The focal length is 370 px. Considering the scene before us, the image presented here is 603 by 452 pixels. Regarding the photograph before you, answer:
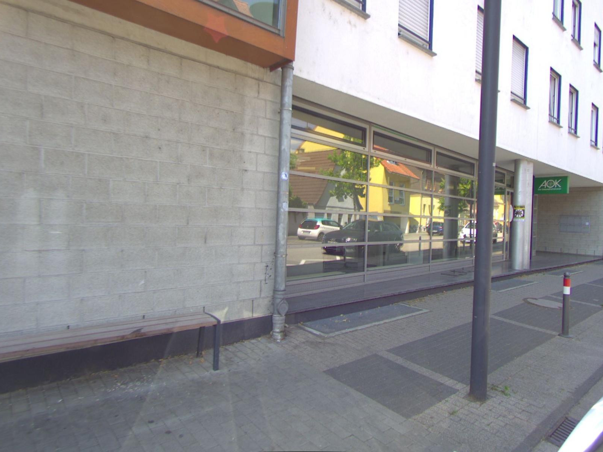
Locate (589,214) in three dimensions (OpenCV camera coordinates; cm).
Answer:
(1217, -47, 1568)

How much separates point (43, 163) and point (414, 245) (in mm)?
7501

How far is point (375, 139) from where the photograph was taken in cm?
823

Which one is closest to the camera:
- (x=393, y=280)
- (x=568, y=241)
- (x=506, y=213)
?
(x=393, y=280)

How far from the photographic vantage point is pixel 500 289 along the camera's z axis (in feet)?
24.7

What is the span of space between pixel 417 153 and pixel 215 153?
6.24 meters

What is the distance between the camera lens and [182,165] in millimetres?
3713

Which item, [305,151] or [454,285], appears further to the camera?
[305,151]

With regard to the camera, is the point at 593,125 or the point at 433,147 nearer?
the point at 433,147

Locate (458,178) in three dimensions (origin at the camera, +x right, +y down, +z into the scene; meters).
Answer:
(4.81, -1.41, 11.44)

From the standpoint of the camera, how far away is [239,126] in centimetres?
408

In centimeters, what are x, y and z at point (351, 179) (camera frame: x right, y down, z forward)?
(84, -77, 633)

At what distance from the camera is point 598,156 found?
13462 millimetres

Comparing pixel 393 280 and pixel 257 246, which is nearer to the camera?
pixel 257 246

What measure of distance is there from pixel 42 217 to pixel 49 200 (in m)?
0.14

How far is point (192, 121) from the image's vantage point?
374cm

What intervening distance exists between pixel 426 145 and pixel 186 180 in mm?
6007

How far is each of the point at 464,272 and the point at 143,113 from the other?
7.61m

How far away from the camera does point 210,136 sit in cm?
387

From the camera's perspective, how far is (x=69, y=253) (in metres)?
3.12

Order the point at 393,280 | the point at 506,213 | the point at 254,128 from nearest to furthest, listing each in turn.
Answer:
the point at 254,128 → the point at 393,280 → the point at 506,213

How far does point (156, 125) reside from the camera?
11.6 ft

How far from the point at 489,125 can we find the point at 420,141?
503 cm
